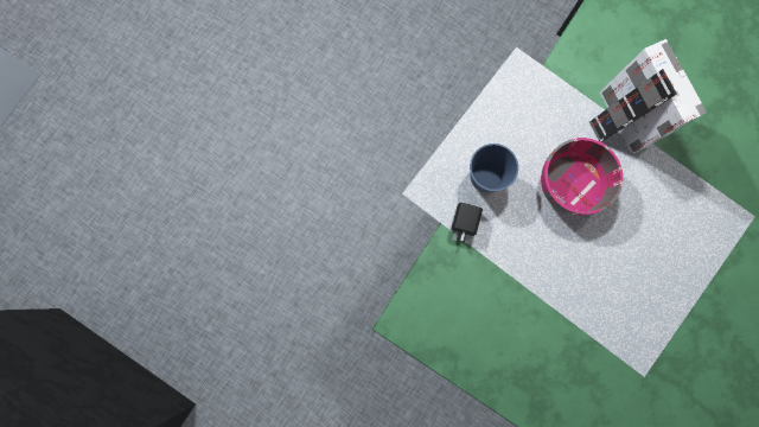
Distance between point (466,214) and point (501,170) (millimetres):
114
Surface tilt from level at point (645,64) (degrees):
89
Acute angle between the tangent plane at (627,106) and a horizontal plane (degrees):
78
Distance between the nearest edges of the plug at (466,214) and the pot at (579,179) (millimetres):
111
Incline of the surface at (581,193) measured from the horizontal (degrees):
0
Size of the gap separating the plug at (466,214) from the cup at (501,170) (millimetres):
30
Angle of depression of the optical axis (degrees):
82
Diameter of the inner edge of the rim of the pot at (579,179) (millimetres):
124
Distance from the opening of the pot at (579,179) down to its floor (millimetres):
64
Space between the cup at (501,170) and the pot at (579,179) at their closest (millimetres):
47
